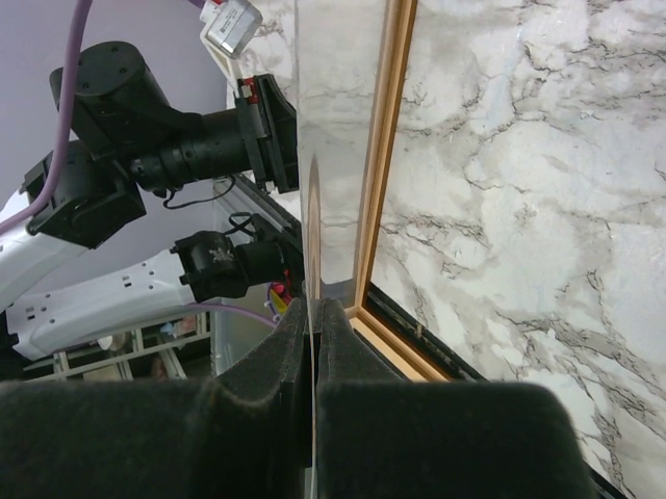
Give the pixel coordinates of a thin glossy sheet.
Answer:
(333, 155)

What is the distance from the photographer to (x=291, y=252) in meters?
0.582

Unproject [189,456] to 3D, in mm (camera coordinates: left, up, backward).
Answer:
(11, -15, -31)

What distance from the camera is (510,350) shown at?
0.318 meters

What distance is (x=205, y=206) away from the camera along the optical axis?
2.710 feet

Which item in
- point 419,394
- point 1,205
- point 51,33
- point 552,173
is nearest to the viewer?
point 419,394

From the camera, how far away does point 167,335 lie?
104.43 inches

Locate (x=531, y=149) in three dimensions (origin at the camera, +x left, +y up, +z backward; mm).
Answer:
(-132, 69, -275)

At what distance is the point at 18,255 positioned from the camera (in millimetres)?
349

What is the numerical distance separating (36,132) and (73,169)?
38.0 cm

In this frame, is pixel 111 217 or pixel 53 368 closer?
pixel 111 217

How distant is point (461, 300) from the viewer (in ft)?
1.146

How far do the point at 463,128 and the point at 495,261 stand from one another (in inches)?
4.18

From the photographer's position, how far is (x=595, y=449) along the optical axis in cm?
27.5

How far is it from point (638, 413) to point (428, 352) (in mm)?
175

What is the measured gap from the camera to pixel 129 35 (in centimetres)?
61.1

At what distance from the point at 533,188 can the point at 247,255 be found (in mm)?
388

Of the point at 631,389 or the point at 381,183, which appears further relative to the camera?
the point at 381,183
